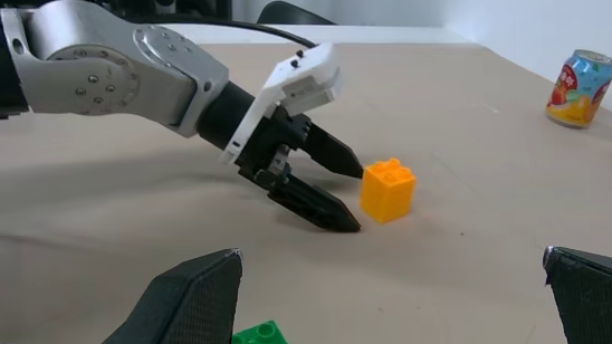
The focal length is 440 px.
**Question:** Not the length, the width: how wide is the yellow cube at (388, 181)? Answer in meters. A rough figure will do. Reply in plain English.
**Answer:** From the image, the width of the yellow cube at (388, 181) is estimated at 0.04m.

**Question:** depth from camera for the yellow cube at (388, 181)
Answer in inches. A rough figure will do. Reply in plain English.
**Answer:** The distance from the camera to the yellow cube at (388, 181) is 13in.

